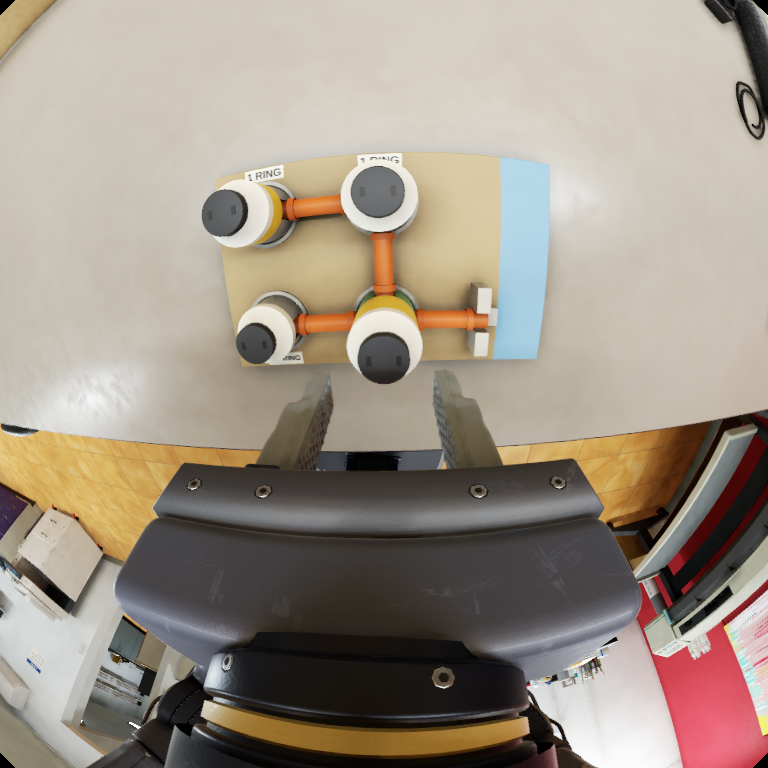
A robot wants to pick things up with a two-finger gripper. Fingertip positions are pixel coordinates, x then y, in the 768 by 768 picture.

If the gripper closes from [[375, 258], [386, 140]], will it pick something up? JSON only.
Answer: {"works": true}

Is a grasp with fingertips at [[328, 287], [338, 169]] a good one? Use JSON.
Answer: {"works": false, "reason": "slips"}

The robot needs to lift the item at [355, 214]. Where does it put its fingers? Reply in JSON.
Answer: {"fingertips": [[331, 215], [429, 184]]}

